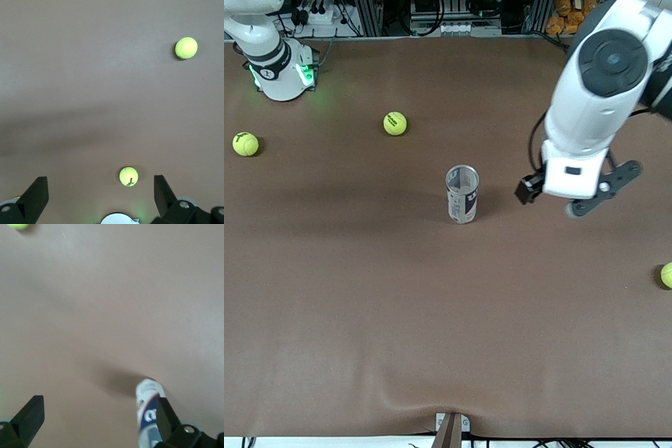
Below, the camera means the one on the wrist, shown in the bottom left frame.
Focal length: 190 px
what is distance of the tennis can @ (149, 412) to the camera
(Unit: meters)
Looks like 0.382 m.

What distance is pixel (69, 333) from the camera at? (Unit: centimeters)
I'd estimate 53.8 cm.

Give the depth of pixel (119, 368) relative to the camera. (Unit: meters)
Depth: 0.544 m.

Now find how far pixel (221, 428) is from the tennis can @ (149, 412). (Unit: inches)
Roughly 12.4 in.

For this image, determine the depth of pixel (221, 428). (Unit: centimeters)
54.9 cm, roughly.

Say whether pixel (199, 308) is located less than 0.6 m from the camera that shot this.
Yes.

